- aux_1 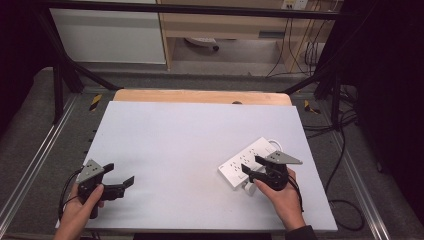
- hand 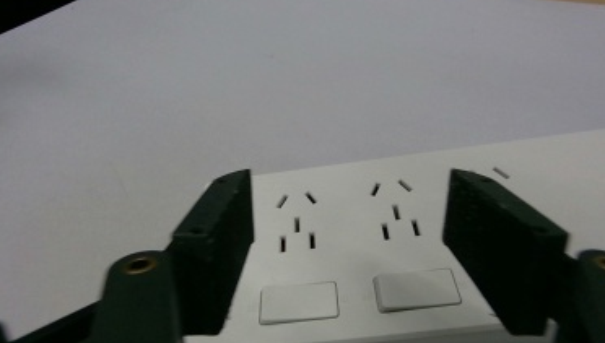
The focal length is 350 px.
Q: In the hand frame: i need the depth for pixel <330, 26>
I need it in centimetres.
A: 33.0 centimeters
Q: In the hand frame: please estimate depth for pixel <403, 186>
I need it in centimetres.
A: 16.0 centimeters
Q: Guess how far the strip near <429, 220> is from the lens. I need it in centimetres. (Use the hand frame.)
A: 14.6 centimeters
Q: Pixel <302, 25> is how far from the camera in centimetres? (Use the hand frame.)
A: 34.1 centimeters
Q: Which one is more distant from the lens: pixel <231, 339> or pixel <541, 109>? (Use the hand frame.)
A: pixel <541, 109>
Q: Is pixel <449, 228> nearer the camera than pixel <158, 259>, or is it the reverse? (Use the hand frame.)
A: pixel <158, 259>
